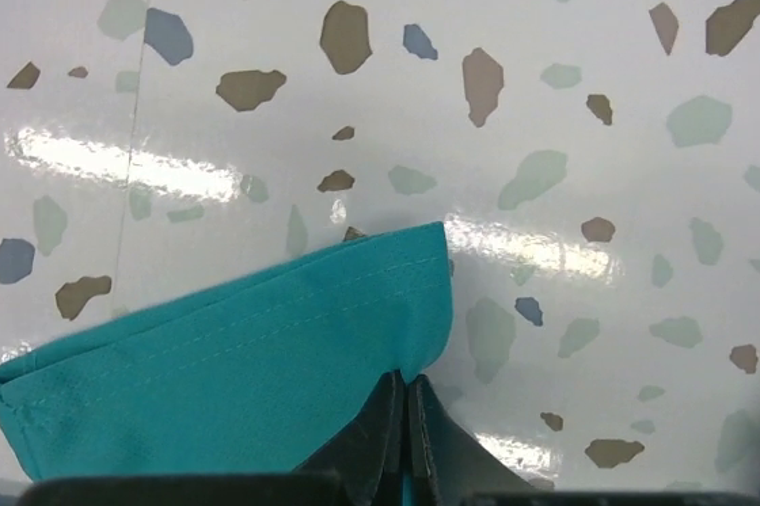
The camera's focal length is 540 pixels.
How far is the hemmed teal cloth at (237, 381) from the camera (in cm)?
17.1
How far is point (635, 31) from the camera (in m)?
0.151
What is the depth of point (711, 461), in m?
0.180
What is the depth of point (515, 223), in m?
0.161
